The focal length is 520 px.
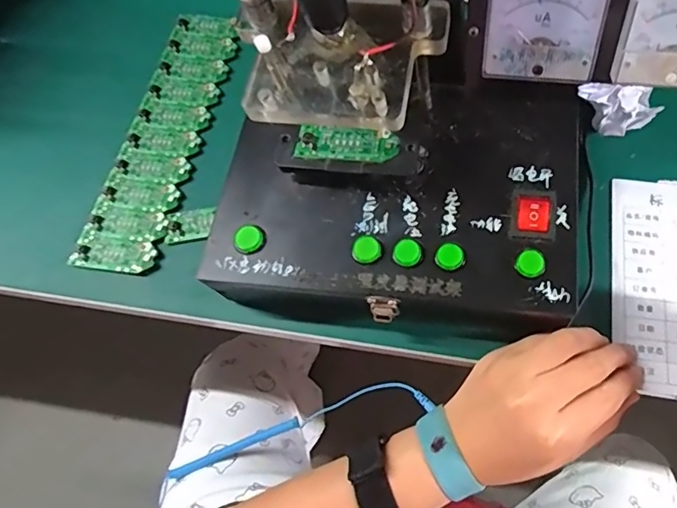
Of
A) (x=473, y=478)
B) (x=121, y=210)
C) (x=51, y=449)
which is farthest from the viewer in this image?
(x=51, y=449)

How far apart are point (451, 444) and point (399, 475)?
3.5 centimetres

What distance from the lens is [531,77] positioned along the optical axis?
28.9 cm

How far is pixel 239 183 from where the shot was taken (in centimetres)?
33.9

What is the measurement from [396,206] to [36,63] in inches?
13.40

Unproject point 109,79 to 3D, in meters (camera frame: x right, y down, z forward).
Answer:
(-0.175, -0.141, 0.453)

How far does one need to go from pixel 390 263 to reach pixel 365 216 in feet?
0.109

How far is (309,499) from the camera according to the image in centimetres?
32.9

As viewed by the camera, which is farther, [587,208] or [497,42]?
[587,208]

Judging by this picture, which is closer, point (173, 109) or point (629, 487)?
point (173, 109)

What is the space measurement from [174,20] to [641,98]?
15.07 inches

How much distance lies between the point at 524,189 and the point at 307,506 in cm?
22.9

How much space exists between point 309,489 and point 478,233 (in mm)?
186

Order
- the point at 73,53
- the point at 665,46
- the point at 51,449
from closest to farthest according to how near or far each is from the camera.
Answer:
the point at 665,46 → the point at 73,53 → the point at 51,449

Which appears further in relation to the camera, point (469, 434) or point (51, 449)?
point (51, 449)

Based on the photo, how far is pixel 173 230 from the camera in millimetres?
393

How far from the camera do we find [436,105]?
1.080 ft

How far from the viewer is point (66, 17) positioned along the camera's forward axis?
0.471 meters

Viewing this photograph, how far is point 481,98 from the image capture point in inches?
12.84

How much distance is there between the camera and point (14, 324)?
1.247 metres

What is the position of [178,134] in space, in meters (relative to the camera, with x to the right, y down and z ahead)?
(-0.115, -0.092, 0.421)

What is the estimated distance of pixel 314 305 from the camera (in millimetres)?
348

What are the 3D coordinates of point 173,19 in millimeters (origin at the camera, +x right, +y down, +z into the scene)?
(-131, -197, 458)
